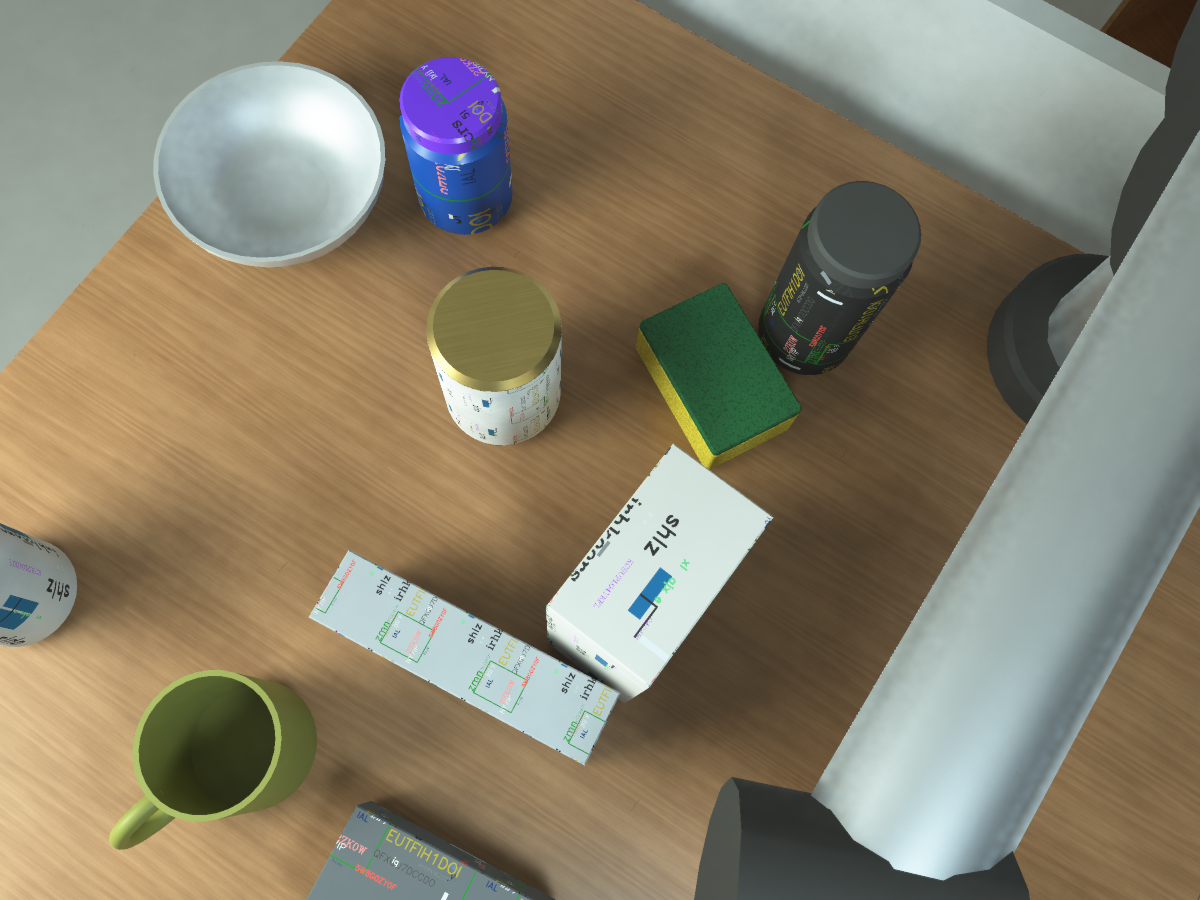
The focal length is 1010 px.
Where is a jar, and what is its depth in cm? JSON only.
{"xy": [839, 276], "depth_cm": 54.1}
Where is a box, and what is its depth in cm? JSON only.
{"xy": [466, 656], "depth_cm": 52.5}
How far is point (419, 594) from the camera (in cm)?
53.3
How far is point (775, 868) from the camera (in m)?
0.35
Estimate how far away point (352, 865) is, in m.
0.53
